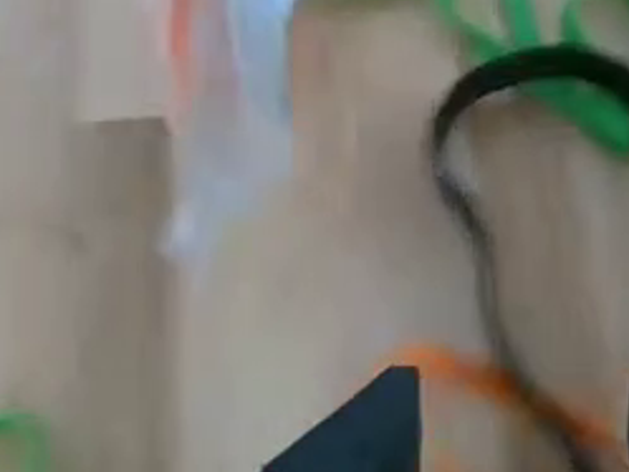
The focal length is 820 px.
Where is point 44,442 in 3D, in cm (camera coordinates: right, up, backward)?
(-5.5, -4.4, -18.1)

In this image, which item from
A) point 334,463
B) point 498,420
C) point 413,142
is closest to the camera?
point 334,463

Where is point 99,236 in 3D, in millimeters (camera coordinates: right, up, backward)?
(-46, 0, -193)

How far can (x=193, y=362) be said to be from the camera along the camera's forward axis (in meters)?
0.18

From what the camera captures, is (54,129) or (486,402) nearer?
(486,402)

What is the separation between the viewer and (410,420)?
0.292ft

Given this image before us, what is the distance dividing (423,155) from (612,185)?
43 millimetres

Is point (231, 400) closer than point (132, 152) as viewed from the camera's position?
Yes

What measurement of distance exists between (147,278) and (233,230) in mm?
21

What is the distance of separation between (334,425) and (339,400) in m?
0.09

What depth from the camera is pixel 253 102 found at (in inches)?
7.73

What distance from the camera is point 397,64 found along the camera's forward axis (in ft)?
0.63

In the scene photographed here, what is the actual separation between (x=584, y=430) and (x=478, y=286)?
1.49 inches

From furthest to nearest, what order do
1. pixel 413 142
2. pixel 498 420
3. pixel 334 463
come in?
1. pixel 413 142
2. pixel 498 420
3. pixel 334 463

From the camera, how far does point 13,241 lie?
0.20m

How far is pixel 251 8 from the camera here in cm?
20.4

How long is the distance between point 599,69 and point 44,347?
13.7cm

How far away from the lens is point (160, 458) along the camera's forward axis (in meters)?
0.18

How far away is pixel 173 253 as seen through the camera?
0.19 metres

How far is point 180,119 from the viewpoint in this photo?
198 millimetres

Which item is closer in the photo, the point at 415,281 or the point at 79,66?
the point at 415,281

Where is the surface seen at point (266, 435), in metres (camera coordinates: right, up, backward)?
(-0.009, -0.042, -0.173)

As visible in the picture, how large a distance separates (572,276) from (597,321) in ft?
0.04
